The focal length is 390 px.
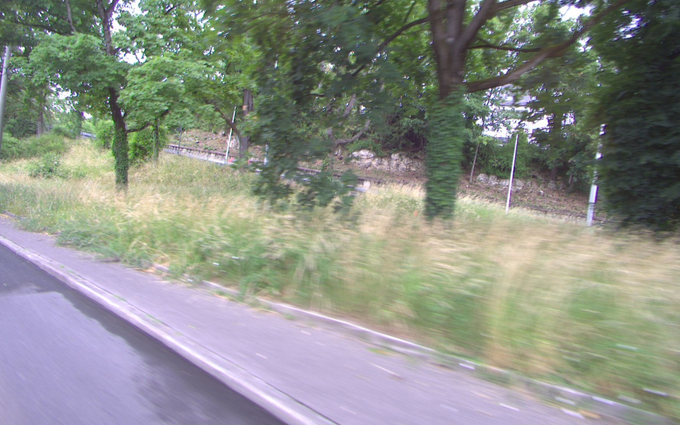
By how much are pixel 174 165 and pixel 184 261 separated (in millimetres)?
26174

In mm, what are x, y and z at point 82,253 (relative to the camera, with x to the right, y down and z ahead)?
(-5360, 816, 8304)

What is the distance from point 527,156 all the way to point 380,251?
39.9 meters

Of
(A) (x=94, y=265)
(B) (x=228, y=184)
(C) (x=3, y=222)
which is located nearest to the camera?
(A) (x=94, y=265)

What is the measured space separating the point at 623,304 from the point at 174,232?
8006 mm

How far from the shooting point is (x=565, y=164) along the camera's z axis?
41976 millimetres

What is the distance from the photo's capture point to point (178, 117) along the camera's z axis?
12.4 metres

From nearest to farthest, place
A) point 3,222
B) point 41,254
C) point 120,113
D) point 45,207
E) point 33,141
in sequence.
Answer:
point 41,254 < point 45,207 < point 3,222 < point 120,113 < point 33,141

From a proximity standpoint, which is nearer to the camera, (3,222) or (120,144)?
(3,222)

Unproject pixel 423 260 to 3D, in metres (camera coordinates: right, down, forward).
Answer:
(1.11, 0.61, 5.14)

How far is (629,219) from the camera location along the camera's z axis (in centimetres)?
1225

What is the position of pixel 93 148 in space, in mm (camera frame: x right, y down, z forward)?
(-21880, -5400, 35497)

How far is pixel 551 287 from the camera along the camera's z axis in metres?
4.24

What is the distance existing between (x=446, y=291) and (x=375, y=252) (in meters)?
1.40

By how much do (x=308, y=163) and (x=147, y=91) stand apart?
5715mm

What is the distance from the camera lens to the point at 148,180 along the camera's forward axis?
1113 inches

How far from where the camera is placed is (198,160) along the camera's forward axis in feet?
103

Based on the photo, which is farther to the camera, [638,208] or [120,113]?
[120,113]

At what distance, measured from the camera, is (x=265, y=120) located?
9066 millimetres

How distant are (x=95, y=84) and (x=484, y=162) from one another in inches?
1406

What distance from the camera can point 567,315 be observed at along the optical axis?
4.01 metres

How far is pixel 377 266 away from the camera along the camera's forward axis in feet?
17.0

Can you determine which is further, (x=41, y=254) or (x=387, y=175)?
(x=387, y=175)
